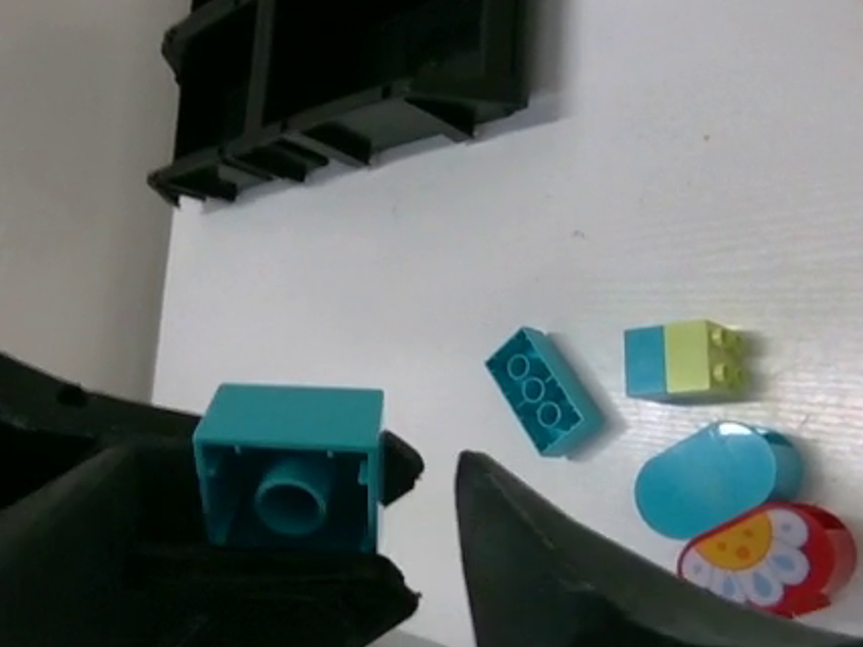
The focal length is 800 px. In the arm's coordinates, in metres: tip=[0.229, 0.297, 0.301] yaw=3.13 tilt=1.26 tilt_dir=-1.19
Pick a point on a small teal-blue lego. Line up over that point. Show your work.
Small teal-blue lego: pixel (288, 455)
Where the gripper would land: (293, 472)
Gap right in the image ~ 0.005 m
Gap up in the image ~ 0.002 m
Image right, in the arm's axes = (cos(yaw), sin(yaw)) = (cos(3.13), sin(3.13)) = (-1.000, 0.012)
Image up, in the arm's axes = (-sin(yaw), cos(yaw)) = (-0.012, -1.000)
Move = gap right * image right + gap up * image up = 0.005 * (-1.000, 0.012) + 0.002 * (-0.012, -1.000) = (-0.005, -0.002) m
Target = tip + move = (0.229, 0.297) + (-0.005, -0.002) = (0.224, 0.295) m
Distance to move = sqrt((-0.005)**2 + (-0.002)**2) = 0.005 m
Lined up before moving (within 0.02 m)? 0.005 < 0.02, so yes
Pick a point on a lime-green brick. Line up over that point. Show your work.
Lime-green brick: pixel (704, 350)
Where the gripper would land: (293, 472)
Gap right in the image ~ -0.034 m, after correcting for the viewing angle (in raw pixels, the point is right of the landing spot)
Gap up in the image ~ 0.068 m
Image right, in the arm's axes = (cos(yaw), sin(yaw)) = (cos(3.13), sin(3.13)) = (-1.000, 0.012)
Image up, in the arm's axes = (-sin(yaw), cos(yaw)) = (-0.012, -1.000)
Move = gap right * image right + gap up * image up = -0.034 * (-1.000, 0.012) + 0.068 * (-0.012, -1.000) = (0.033, -0.068) m
Target = tip + move = (0.229, 0.297) + (0.033, -0.068) = (0.262, 0.229) m
Distance to move = sqrt(0.033**2 + (-0.068)**2) = 0.076 m
Lined up before moving (within 0.02 m)? 0.076 >= 0.02, so no
